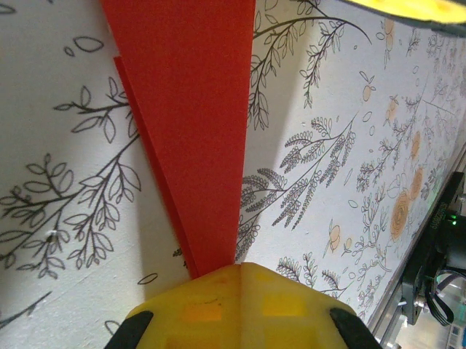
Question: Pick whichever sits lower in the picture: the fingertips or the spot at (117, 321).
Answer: the spot at (117, 321)

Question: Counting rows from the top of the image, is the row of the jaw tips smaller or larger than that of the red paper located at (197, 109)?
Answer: larger

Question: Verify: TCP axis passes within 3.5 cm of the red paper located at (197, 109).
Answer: no

